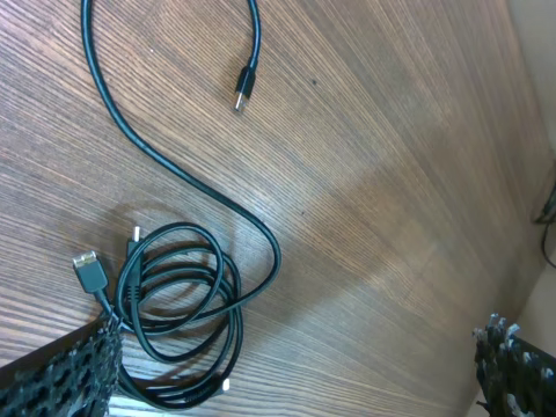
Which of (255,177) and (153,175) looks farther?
(255,177)

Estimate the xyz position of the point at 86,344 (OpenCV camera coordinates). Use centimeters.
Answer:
(-4.1, 2.9, 8.3)

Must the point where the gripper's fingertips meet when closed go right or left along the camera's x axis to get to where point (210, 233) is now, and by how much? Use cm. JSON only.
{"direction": "left", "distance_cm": 5.6}

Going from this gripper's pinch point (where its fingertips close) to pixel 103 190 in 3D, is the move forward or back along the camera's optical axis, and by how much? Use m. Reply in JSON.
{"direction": "forward", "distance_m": 0.159}

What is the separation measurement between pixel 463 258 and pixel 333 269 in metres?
0.288

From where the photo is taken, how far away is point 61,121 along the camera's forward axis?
230mm

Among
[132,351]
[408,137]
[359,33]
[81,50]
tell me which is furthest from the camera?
[408,137]

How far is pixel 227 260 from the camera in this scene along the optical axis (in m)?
0.320

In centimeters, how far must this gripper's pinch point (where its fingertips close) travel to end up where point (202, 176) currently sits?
21.2

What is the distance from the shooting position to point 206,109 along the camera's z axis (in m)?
0.277

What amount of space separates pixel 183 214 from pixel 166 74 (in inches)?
3.94

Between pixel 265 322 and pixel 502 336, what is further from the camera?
pixel 265 322

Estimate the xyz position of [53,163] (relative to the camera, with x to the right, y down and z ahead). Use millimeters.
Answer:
(-134, -27, 234)

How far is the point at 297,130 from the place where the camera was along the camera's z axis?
0.325 metres

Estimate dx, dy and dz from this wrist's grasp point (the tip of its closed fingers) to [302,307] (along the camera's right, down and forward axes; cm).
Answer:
(2.1, 7.0, 29.8)

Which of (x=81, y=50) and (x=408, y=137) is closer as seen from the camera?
(x=81, y=50)

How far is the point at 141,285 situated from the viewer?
281 mm

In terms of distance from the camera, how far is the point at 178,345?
1.053ft

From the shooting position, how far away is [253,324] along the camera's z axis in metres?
0.360

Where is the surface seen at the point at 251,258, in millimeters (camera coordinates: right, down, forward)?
(-23, 45, 337)

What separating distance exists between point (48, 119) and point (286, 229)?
20.1 cm

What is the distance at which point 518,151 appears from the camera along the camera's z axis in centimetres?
57.3

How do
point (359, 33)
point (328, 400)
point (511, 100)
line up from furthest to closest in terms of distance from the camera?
point (511, 100) > point (328, 400) > point (359, 33)

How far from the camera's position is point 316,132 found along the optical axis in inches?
13.33

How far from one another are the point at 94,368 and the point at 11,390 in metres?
0.024

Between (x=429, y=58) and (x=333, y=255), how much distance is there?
0.776 ft
